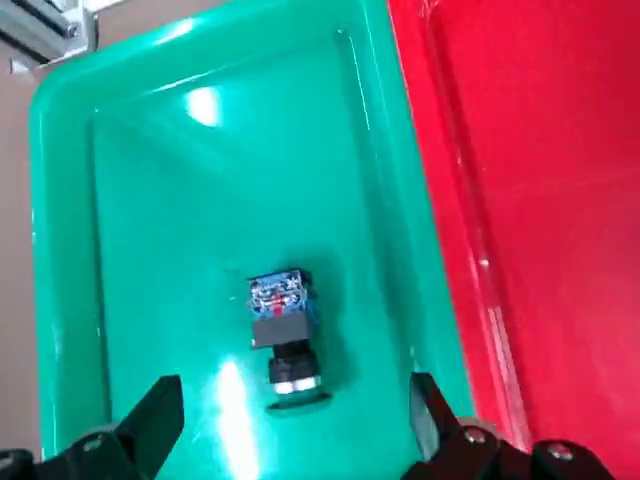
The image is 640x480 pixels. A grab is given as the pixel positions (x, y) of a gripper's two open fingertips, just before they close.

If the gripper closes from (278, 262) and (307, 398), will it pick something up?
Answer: Yes

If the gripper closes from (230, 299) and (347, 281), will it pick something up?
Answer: Yes

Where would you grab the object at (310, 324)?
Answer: [[248, 332], [336, 323]]

